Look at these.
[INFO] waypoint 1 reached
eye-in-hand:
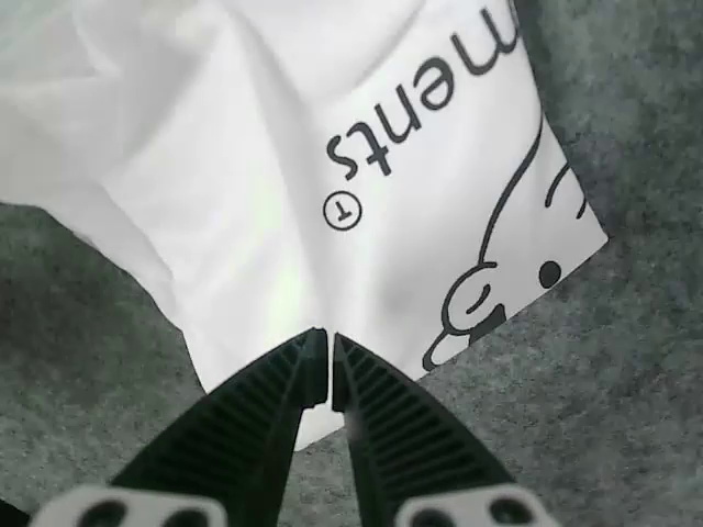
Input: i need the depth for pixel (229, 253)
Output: About 18.2 cm
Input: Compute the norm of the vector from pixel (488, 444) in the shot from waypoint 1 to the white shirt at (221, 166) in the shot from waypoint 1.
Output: About 16.3 cm
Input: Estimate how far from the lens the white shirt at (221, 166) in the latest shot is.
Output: About 16.9 cm
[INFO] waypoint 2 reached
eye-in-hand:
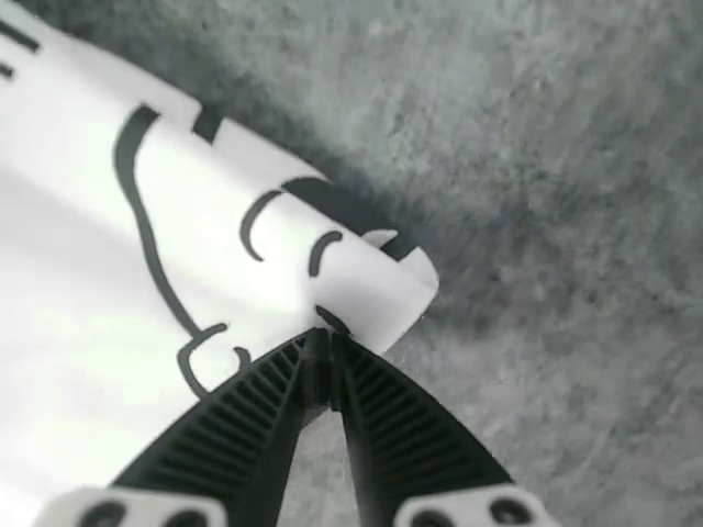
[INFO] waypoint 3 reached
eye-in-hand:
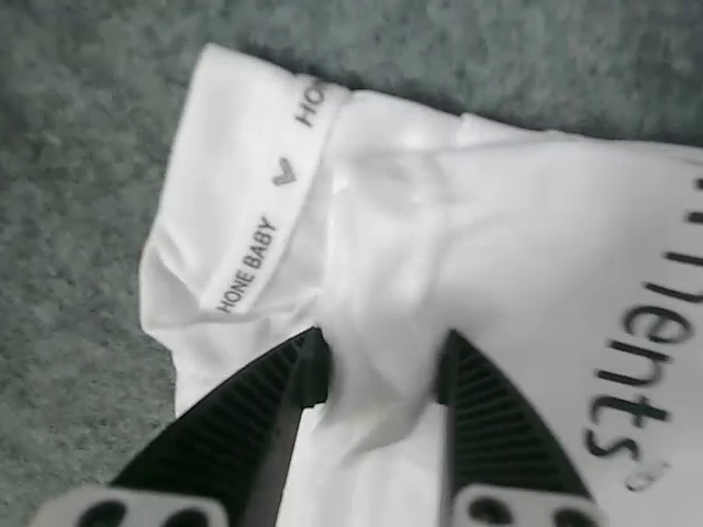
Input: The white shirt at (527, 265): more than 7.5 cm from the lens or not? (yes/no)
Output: Yes
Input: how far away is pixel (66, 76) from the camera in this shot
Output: About 10.9 cm
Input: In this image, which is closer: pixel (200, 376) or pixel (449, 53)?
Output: Pixel (449, 53)
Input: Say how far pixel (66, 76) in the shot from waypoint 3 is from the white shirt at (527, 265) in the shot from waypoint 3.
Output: About 11.2 cm
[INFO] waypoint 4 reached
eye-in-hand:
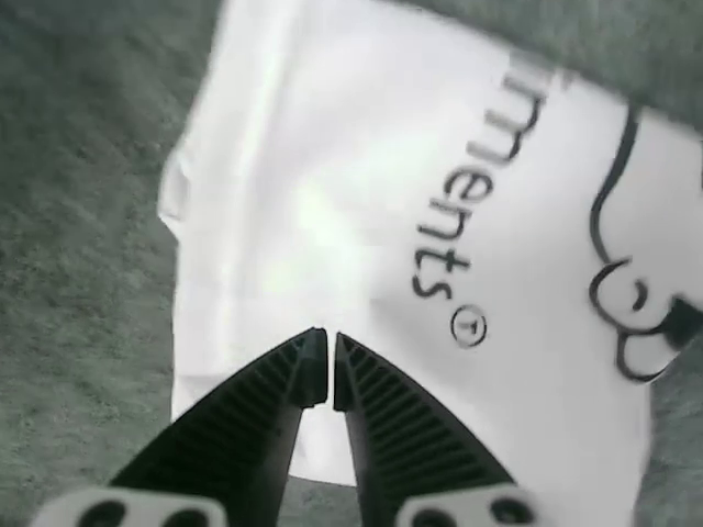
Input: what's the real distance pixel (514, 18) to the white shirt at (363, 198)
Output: About 6.4 cm
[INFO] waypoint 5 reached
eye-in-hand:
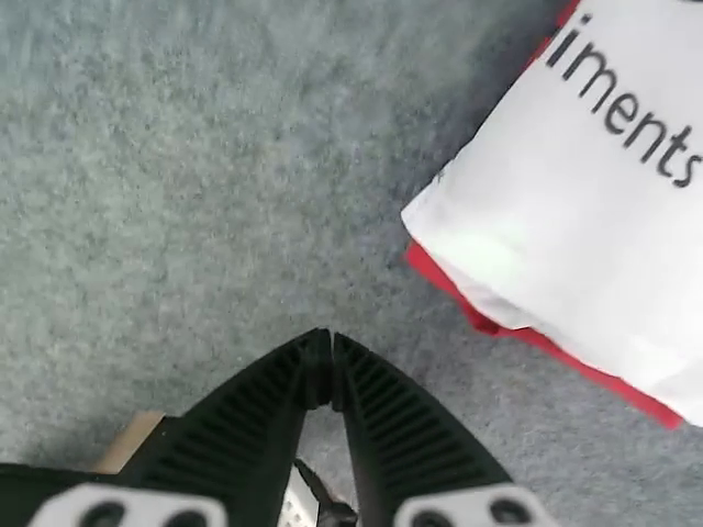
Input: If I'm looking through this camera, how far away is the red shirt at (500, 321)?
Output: About 17.9 cm
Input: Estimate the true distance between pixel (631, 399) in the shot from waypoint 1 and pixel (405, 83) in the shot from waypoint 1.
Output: About 15.9 cm
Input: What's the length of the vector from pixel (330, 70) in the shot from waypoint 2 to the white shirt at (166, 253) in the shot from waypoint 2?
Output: About 5.4 cm
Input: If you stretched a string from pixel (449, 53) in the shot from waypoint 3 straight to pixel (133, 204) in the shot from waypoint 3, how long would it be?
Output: About 8.2 cm
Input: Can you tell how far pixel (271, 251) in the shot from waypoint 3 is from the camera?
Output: About 11.7 cm
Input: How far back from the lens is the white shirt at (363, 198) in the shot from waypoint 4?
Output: About 15.0 cm
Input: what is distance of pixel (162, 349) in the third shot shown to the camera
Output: About 13.9 cm
